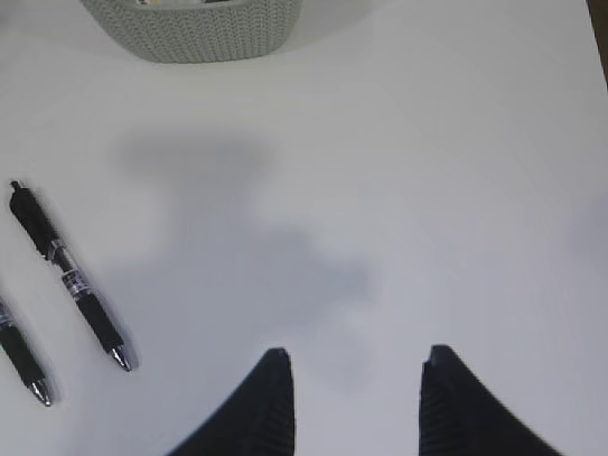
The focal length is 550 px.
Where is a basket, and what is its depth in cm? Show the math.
Location: (232, 28)
Edge pixels: (106, 31), (290, 31)
Size in pixels = 290 - 106 = 184 px
True size ≈ 11.9 cm
Distance from the camera = focal length · true size / size in pixels = 550 · 11.9 / 184 = 35.6 cm
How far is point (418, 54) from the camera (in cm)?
42.1
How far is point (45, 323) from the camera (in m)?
0.346
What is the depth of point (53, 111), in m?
0.383
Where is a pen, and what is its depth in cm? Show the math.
Location: (26, 207)
Edge pixels: (12, 188), (130, 365)
Size in pixels = √((130 - 12)² + (365 - 188)²) = 213 px
True size ≈ 13.9 cm
Distance from the camera = focal length · true size / size in pixels = 550 · 13.9 / 213 = 35.9 cm
